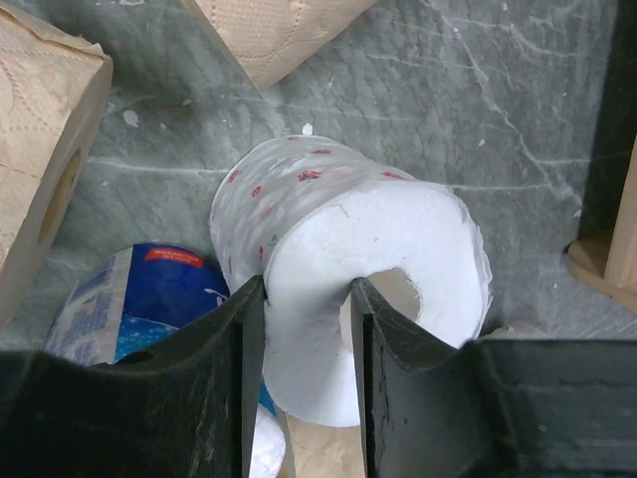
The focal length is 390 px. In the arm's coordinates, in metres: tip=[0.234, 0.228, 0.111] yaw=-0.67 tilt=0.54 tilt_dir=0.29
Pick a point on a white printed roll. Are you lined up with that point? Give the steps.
White printed roll: at (397, 220)
Spot straight below the gripper: (317, 280)
Error right in the picture: about 0.028 m
Error up in the picture: about 0.024 m
Picture right, in the arm's axes = (cos(yaw), sin(yaw)) = (cos(-0.67), sin(-0.67)) = (0.784, -0.621)
Picture up, in the arm's axes = (-sin(yaw), cos(yaw)) = (0.621, 0.784)
Move = error right * picture right + error up * picture up = 0.028 * (0.784, -0.621) + 0.024 * (0.621, 0.784) = (0.037, 0.001) m
Target = tip + move = (0.234, 0.228) + (0.037, 0.001) = (0.271, 0.229) m
Length of the move = sqrt(0.037^2 + 0.001^2) = 0.037 m
Lined up (within 0.02 m)? 0.037 >= 0.02, so no
